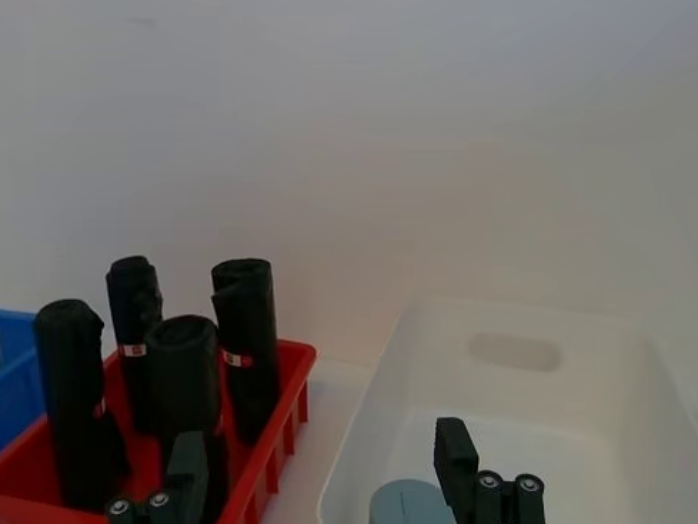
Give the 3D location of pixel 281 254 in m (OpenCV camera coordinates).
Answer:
(-0.071, -0.007, 0.589)

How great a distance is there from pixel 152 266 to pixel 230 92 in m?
0.193

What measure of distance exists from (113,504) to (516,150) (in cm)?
44.8

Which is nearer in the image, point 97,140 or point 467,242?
point 467,242

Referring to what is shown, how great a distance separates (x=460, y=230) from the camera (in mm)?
539

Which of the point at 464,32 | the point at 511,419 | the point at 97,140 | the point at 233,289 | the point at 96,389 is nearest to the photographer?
the point at 96,389

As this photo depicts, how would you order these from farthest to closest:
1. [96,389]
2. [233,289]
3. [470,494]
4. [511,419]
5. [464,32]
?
[511,419] > [464,32] > [233,289] > [96,389] > [470,494]

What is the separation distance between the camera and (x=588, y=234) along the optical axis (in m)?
0.517

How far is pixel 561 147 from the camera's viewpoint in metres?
0.494

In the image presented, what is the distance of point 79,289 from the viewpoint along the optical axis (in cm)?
66.3

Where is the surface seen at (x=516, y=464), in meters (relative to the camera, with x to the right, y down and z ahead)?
(0.135, 0.165, 0.465)

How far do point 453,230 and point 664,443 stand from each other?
9.65 inches

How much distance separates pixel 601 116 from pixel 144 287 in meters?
0.398

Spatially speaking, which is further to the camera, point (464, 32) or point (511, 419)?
point (511, 419)

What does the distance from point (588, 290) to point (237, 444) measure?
0.348 metres

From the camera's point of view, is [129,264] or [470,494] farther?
[129,264]

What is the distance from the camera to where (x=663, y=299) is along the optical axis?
0.524m

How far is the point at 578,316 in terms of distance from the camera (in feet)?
1.571

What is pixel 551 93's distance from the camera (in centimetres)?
48.0

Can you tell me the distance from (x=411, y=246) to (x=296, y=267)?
124 millimetres

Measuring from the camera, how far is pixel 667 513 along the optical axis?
13.93 inches

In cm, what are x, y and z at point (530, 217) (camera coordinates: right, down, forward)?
(16.3, -4.0, 52.1)

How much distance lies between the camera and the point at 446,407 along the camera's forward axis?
52.3cm
